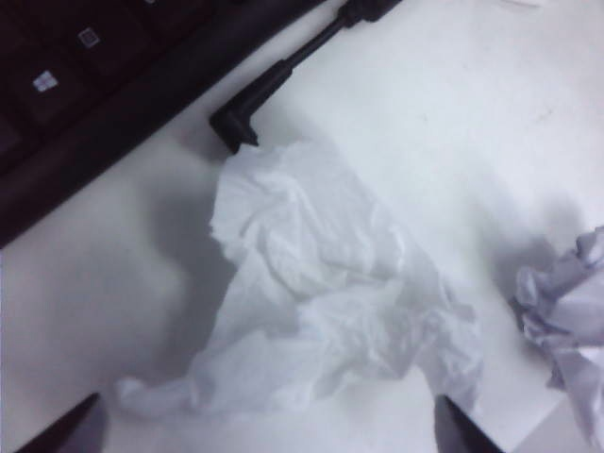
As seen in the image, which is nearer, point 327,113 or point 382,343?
point 382,343

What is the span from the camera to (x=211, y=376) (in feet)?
0.364

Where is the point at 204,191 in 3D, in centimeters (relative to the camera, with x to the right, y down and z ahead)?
(-3.9, -1.3, 15.6)

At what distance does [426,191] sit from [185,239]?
0.096 meters

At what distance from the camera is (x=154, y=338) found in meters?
0.150

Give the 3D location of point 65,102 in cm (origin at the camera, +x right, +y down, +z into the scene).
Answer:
(-7.3, -3.8, 12.9)

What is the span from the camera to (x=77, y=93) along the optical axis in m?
0.130

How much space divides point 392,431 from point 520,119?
139 millimetres

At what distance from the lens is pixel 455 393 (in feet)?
0.445

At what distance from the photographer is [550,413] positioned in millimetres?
179

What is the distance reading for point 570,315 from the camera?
0.129 meters

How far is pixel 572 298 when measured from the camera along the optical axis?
0.126m

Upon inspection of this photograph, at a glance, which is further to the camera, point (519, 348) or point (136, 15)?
point (519, 348)

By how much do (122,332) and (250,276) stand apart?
4.8 cm

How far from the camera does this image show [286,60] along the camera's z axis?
160 millimetres

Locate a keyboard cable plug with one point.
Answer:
(246, 119)

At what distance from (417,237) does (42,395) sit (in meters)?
0.144
